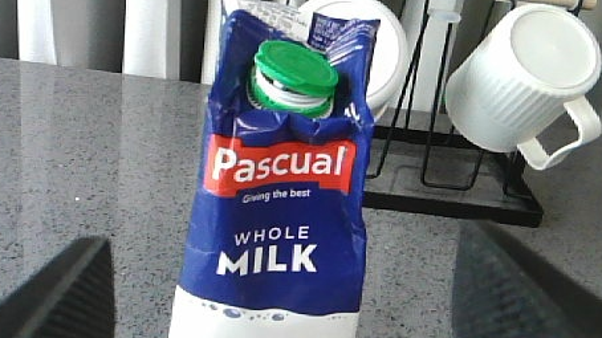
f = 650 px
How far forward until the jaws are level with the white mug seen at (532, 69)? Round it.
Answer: about 13 inches
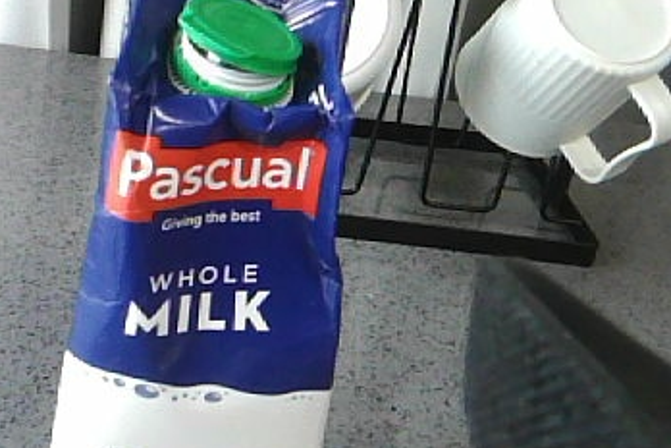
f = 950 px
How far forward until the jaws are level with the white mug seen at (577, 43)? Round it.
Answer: about 13 inches
